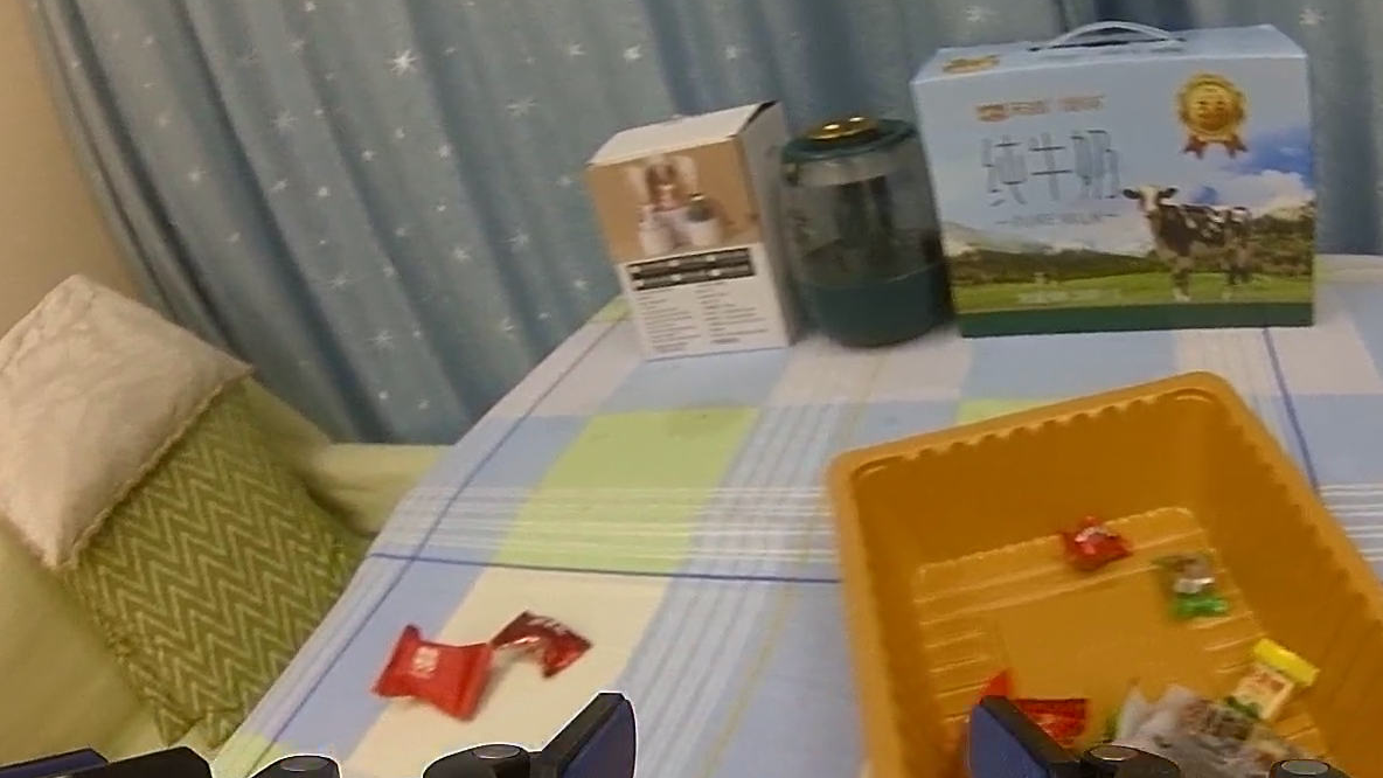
To shift a zoomed-in viewing window from the dark green jar over to the red candy at pixel 437,673, would the window move left or right?
Options: left | right

left

Printed on a clear overhead transparency and flipped over, which side of the red candy at pixel 437,673 would the dark green jar show up on, right or left?
Options: right | left

left

